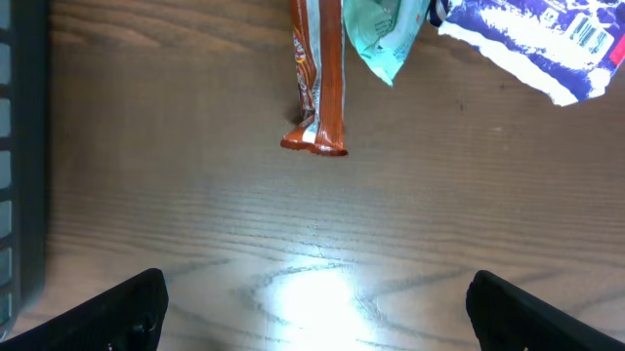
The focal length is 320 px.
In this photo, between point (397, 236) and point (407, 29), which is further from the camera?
point (397, 236)

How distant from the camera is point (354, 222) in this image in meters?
0.283

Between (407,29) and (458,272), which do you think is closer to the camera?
(407,29)

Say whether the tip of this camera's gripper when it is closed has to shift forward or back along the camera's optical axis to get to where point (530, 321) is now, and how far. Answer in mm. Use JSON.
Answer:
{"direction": "back", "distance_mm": 26}

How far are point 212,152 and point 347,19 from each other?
0.497 ft

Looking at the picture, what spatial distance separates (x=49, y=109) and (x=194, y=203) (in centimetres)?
14.4

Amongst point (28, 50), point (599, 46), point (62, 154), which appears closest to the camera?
point (599, 46)

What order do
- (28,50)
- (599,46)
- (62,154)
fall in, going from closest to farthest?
(599,46), (28,50), (62,154)

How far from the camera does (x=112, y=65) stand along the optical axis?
0.854 ft

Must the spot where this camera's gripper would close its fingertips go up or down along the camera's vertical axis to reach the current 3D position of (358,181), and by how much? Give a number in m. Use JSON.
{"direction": "up", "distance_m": 0.029}

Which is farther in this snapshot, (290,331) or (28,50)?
(290,331)

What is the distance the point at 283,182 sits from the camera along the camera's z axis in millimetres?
277

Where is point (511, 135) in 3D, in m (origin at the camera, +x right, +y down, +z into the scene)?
(0.171, -0.036, 0.274)

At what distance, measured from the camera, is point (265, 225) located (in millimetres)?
282

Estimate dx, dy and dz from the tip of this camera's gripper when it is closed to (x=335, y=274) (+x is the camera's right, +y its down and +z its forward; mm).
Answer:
(19, 56, 195)

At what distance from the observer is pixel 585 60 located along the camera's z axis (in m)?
0.208

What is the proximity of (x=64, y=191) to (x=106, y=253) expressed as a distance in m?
0.065

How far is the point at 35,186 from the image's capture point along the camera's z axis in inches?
10.07

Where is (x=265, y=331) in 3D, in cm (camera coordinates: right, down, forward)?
(-4.7, 14.6, 29.7)

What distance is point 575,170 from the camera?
0.918ft

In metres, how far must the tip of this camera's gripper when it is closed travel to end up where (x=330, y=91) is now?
0.155

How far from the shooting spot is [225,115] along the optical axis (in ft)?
0.878

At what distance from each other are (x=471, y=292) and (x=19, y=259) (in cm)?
31.6

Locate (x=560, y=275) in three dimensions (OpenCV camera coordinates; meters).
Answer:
(0.229, 0.093, 0.293)

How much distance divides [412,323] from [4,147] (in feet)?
1.165

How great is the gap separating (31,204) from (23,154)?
0.141 feet

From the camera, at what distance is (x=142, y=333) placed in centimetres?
8.7
